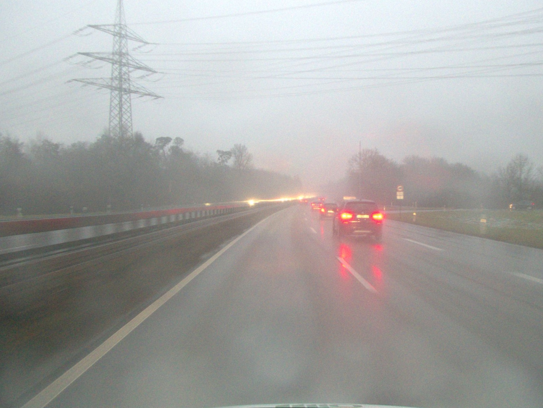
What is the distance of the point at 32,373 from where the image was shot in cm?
504

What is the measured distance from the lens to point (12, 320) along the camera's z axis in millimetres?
6922

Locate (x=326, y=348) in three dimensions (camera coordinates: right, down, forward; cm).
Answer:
(59, 147, 584)

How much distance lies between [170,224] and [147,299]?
928 centimetres

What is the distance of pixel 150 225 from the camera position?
15.1 meters

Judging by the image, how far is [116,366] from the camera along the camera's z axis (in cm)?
528

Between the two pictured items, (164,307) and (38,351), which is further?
(164,307)

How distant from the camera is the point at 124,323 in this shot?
7115 mm

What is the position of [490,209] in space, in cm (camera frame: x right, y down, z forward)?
(1138, 26, 2805)

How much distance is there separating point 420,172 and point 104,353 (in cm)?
4868

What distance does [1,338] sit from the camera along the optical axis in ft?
19.4

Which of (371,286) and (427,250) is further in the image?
(427,250)

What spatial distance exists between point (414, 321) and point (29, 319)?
16.0ft

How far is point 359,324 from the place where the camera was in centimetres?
694

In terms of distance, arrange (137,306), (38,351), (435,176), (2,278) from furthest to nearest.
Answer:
(435,176) > (137,306) > (2,278) > (38,351)

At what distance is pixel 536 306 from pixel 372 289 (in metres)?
2.80

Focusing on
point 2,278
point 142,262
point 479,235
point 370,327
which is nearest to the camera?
point 2,278

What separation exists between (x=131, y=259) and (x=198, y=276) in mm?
4127

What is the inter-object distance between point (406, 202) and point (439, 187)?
3362mm

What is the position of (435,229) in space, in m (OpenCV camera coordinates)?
(15.50, 2.30, 51.30)

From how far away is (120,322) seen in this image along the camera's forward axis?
6938 millimetres

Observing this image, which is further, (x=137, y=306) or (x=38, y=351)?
(x=137, y=306)

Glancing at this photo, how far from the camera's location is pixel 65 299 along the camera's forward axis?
808 centimetres
